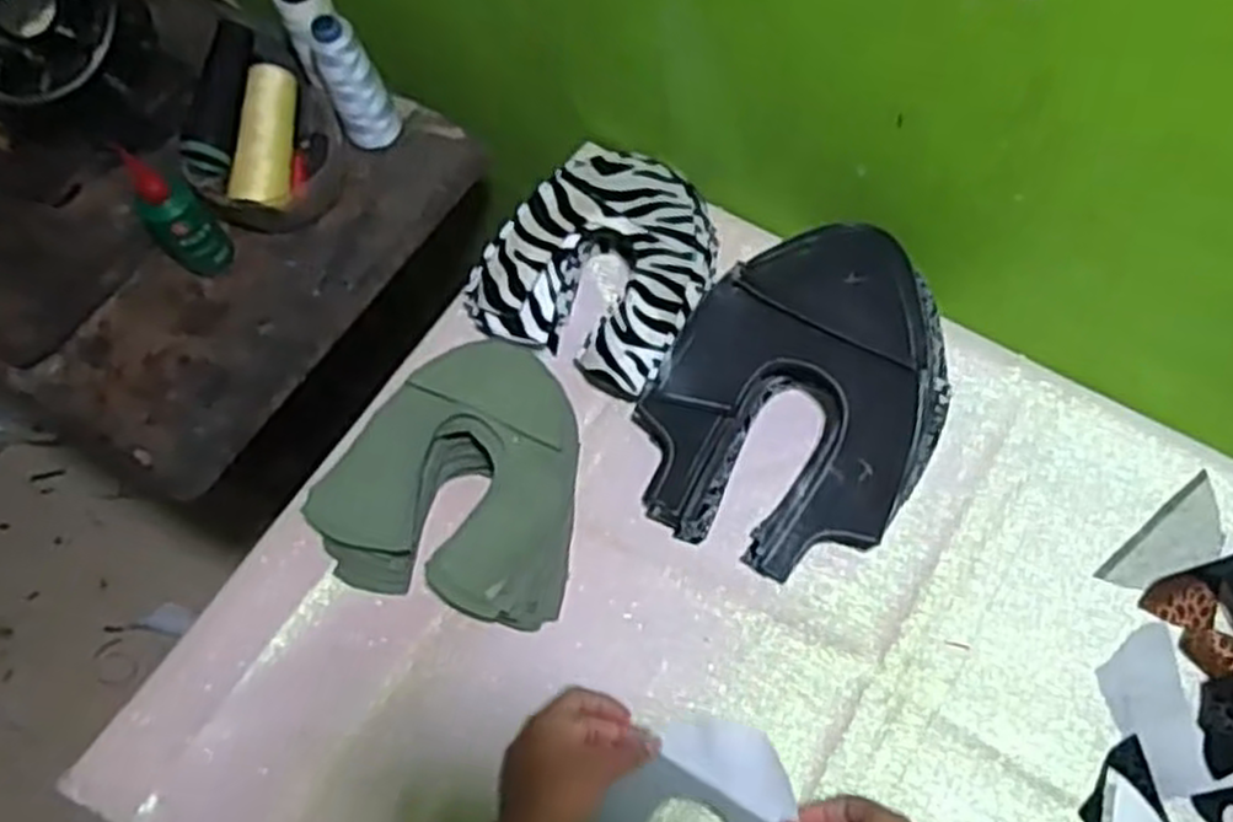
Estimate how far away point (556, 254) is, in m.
0.70
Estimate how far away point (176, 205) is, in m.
0.72
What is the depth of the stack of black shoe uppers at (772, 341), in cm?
67.5
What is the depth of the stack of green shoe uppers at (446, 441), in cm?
67.4
